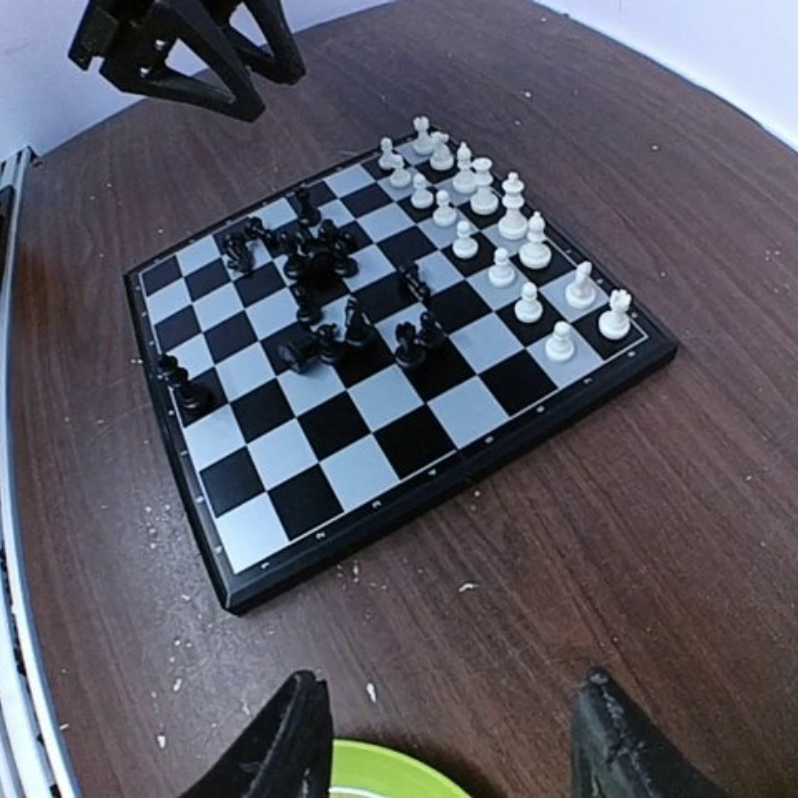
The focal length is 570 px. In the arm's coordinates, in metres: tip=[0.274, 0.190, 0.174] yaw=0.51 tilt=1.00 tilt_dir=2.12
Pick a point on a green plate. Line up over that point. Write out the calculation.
Green plate: at (366, 772)
Going straight down, the gripper lands at: (472, 714)
Error right in the image ~ -0.047 m
Error up in the image ~ -0.028 m
Image right, in the arm's axes = (cos(yaw), sin(yaw)) = (cos(0.51), sin(0.51)) = (0.873, 0.488)
Image up, in the arm's axes = (-sin(yaw), cos(yaw)) = (-0.488, 0.873)
Move = error right * image right + error up * image up = -0.047 * (0.873, 0.488) + (-0.028) * (-0.488, 0.873) = (-0.027, -0.047) m
Goal = tip + move = (0.274, 0.190) + (-0.027, -0.047) = (0.247, 0.143) m
Length of the move = sqrt((-0.027)**2 + (-0.047)**2) = 0.054 m
Lined up already (within 0.02 m)? 0.054 >= 0.02, so no
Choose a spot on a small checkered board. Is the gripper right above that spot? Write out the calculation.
Small checkered board: at (310, 464)
Going straight down, the gripper lands at: (472, 714)
Error right in the image ~ -0.080 m
Error up in the image ~ 0.123 m
Image right, in the arm's axes = (cos(yaw), sin(yaw)) = (cos(0.51), sin(0.51)) = (0.873, 0.488)
Image up, in the arm's axes = (-sin(yaw), cos(yaw)) = (-0.488, 0.873)
Move = error right * image right + error up * image up = -0.080 * (0.873, 0.488) + 0.123 * (-0.488, 0.873) = (-0.130, 0.068) m
Goal = tip + move = (0.274, 0.190) + (-0.130, 0.068) = (0.144, 0.258) m
Length of the move = sqrt((-0.130)**2 + 0.068**2) = 0.147 m
Lined up (within 0.02 m)? 0.147 >= 0.02, so no
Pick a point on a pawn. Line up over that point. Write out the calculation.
Pawn: at (448, 215)
Going straight down, the gripper lands at: (472, 714)
Error right in the image ~ -0.005 m
Error up in the image ~ 0.296 m
Image right, in the arm's axes = (cos(yaw), sin(yaw)) = (cos(0.51), sin(0.51)) = (0.873, 0.488)
Image up, in the arm's axes = (-sin(yaw), cos(yaw)) = (-0.488, 0.873)
Move = error right * image right + error up * image up = -0.005 * (0.873, 0.488) + 0.296 * (-0.488, 0.873) = (-0.149, 0.256) m
Goal = tip + move = (0.274, 0.190) + (-0.149, 0.256) = (0.125, 0.446) m
Length of the move = sqrt((-0.149)**2 + 0.256**2) = 0.296 m
Lined up already (within 0.02 m)? 0.296 >= 0.02, so no
